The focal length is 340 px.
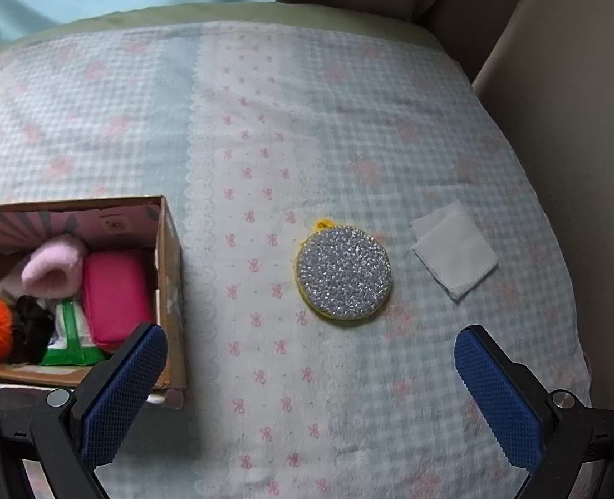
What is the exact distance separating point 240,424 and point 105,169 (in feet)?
1.157

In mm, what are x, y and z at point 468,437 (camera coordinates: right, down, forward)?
(181, 217, 317)

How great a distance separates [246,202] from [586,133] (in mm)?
643

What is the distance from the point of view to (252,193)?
411 millimetres

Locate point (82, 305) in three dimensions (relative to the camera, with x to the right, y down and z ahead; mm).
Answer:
(-225, 60, 290)

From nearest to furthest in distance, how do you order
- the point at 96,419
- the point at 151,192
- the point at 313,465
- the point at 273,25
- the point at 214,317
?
1. the point at 96,419
2. the point at 313,465
3. the point at 214,317
4. the point at 151,192
5. the point at 273,25

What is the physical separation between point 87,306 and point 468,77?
96.6cm

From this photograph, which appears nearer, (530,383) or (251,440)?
(530,383)

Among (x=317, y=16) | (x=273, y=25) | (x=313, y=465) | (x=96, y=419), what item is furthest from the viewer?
(x=317, y=16)

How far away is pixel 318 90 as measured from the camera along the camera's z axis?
19.35 inches

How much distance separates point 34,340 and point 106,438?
30.0cm

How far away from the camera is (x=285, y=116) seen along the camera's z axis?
462 mm

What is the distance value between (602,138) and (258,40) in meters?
0.673

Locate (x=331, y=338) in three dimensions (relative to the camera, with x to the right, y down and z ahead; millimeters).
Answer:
(26, 95, 355)

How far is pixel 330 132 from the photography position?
1.518 feet

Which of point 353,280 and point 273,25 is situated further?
point 273,25

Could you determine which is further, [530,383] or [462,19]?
[462,19]

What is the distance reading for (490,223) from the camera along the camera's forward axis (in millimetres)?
442

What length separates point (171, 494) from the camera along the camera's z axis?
0.847 ft

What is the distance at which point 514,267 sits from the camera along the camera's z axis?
42.1cm

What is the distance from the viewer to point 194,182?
40.5cm

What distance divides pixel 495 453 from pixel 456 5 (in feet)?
2.869

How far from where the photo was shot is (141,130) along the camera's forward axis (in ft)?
1.380
